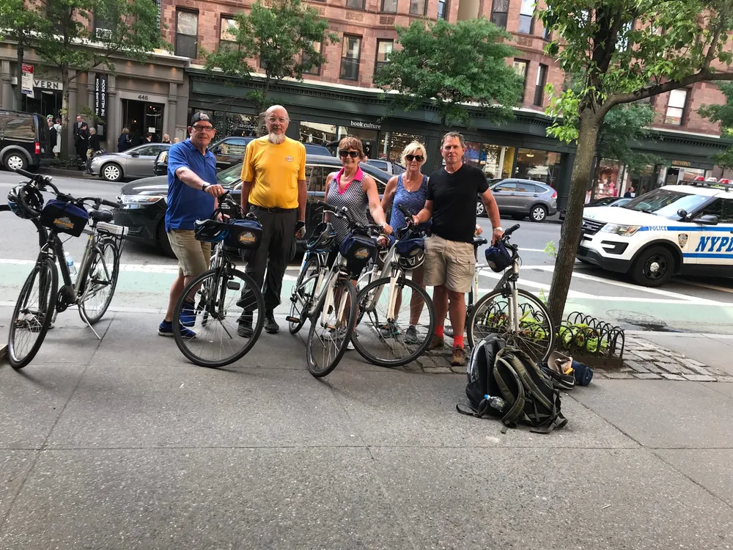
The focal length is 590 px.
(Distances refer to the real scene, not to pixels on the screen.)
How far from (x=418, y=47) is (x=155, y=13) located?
35.5 ft

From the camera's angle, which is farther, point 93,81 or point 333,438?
point 93,81

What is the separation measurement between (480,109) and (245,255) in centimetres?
2489

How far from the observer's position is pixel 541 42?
30547mm

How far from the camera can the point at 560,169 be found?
32875 mm

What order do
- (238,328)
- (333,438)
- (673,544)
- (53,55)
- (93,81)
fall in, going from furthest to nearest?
(93,81) > (53,55) > (238,328) > (333,438) > (673,544)

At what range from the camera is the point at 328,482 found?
3.17 metres

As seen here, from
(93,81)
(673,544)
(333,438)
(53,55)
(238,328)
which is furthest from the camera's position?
(93,81)

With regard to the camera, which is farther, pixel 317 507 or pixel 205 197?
pixel 205 197

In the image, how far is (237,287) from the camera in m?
4.70

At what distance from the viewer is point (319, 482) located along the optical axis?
3.16m

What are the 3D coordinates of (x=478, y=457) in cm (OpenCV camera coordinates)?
(69, 112, 361)

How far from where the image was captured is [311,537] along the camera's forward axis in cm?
271

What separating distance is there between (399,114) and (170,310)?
26002 millimetres

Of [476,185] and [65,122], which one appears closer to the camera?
[476,185]

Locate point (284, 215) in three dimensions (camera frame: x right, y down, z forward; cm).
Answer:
(-73, -53, 527)

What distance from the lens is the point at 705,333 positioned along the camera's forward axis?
767 cm

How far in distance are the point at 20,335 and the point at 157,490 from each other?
212 centimetres

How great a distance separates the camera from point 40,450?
321 centimetres

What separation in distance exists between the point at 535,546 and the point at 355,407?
5.47 ft

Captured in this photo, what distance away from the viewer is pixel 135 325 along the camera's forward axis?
546 cm

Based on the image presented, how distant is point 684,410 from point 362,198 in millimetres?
3256

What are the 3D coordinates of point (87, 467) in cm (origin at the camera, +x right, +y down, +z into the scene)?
(-147, 101, 309)
